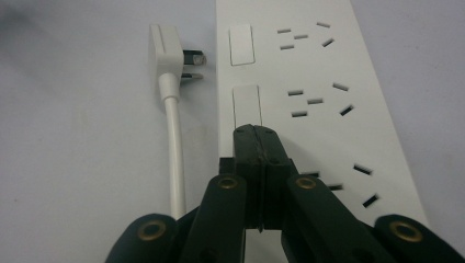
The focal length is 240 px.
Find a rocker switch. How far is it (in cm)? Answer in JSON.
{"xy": [247, 104], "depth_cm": 12.7}
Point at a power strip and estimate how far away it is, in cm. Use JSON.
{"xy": [307, 66], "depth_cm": 13.1}
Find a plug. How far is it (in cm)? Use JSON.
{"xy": [163, 46], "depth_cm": 13.7}
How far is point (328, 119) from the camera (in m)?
0.12
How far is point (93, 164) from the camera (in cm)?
15.5
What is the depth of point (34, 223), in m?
0.15
